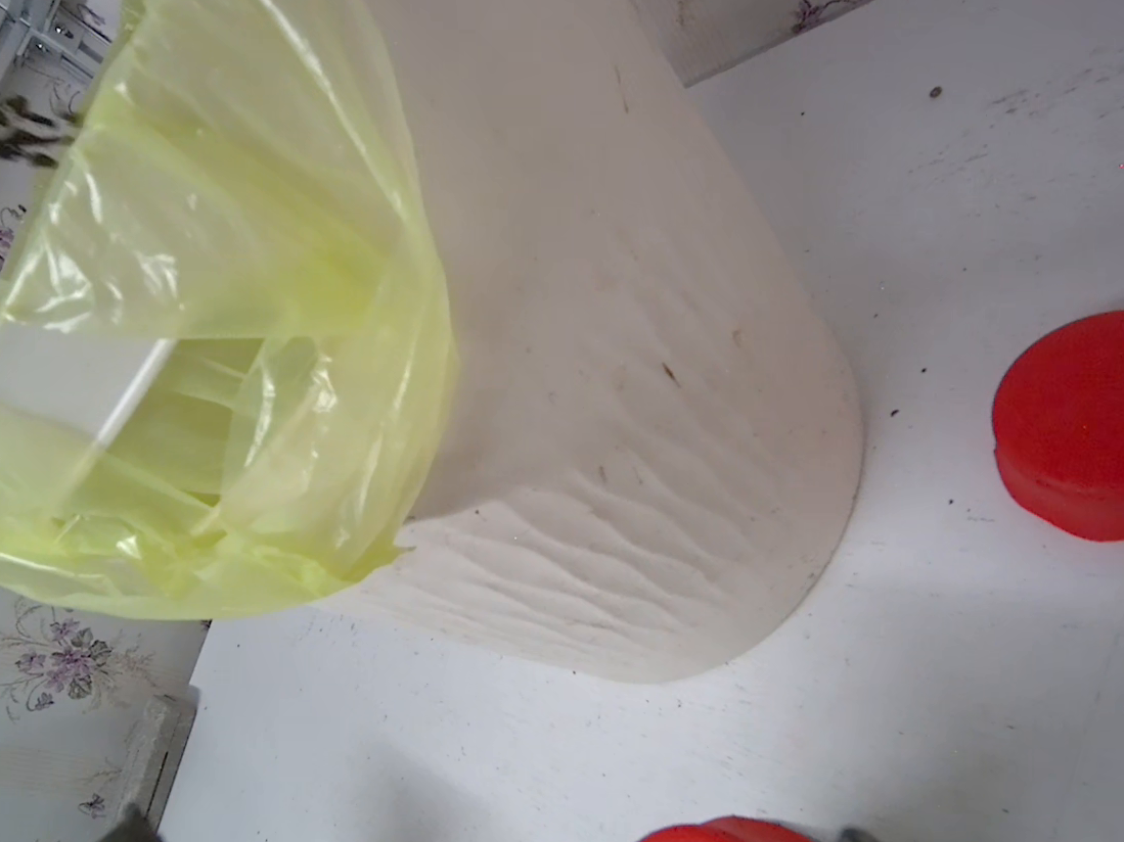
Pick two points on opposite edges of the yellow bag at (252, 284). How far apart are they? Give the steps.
Real size ≈ 13.0 cm
Opposite edges: (102, 611), (373, 25)
Size in pixels = √((373 - 102)² + (611 - 25)²) = 646 px
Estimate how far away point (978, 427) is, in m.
0.28
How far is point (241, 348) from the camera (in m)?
0.14
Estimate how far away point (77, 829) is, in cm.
74.4
